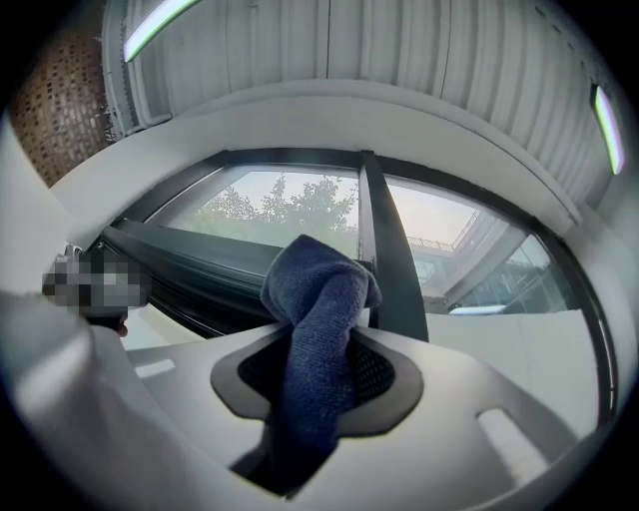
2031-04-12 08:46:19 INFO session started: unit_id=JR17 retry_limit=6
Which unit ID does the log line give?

The unit ID in the log line is JR17.

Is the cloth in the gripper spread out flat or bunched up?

Bunched up

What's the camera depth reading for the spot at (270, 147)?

0.778 m

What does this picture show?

A fisheye view shows a dark blue cloth held in a pale gripper in front of dark-framed windows, with a ribbed white ceiling and strip lights above.

